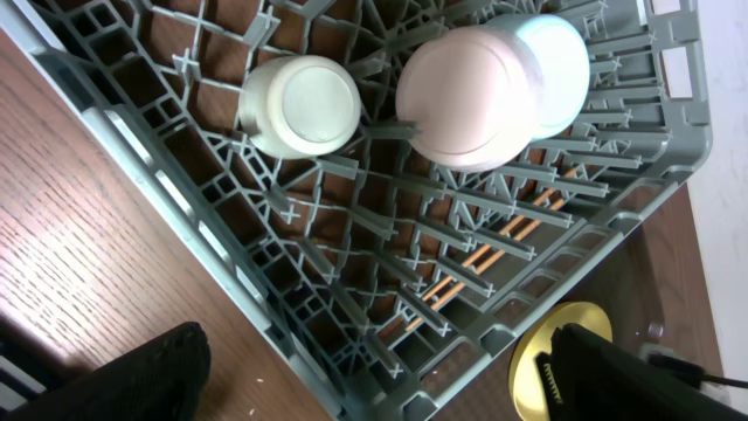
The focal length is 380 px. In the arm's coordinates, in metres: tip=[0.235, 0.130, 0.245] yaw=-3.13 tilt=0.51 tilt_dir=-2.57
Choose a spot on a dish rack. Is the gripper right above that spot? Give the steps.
Dish rack: at (390, 261)
Spot straight below the gripper: (246, 198)
Gap right in the picture ≈ 0.126 m
Gap up in the picture ≈ -0.064 m
Picture right, in the arm's axes = (cos(yaw), sin(yaw)) = (cos(-3.13), sin(-3.13)) = (-1.000, -0.012)
Picture up, in the arm's axes = (-sin(yaw), cos(yaw)) = (0.012, -1.000)
Move = gap right · picture right + gap up · picture up = 0.126 · (-1.000, -0.012) + (-0.064) · (0.012, -1.000) = (-0.127, 0.062) m
Target = tip + move = (0.235, 0.130) + (-0.127, 0.062) = (0.108, 0.192) m
Distance to move = √((-0.127)² + 0.062²) = 0.141 m
Lined up (within 0.02 m)? 0.141 ≥ 0.02, so no
